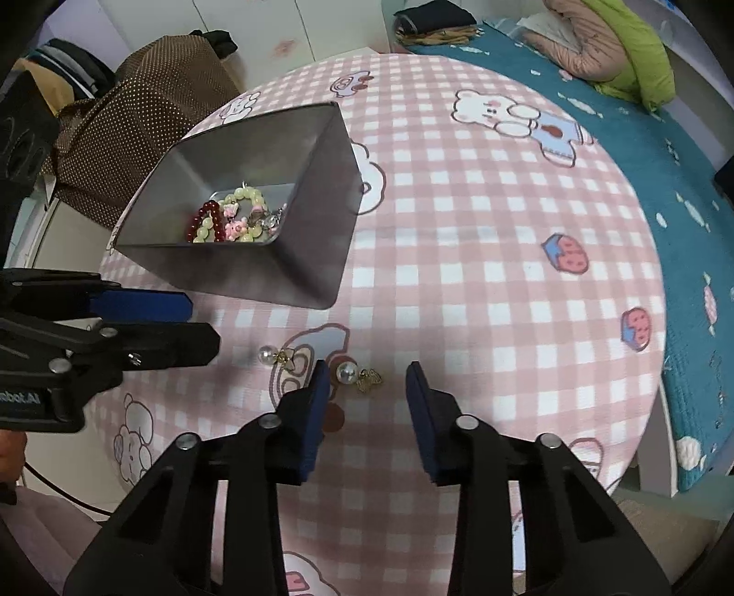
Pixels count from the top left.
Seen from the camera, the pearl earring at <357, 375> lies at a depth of 13.7 cm.
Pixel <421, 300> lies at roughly 14.4 cm from the camera.
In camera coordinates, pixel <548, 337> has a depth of 12.3 cm.
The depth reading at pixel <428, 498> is 10.7 cm.
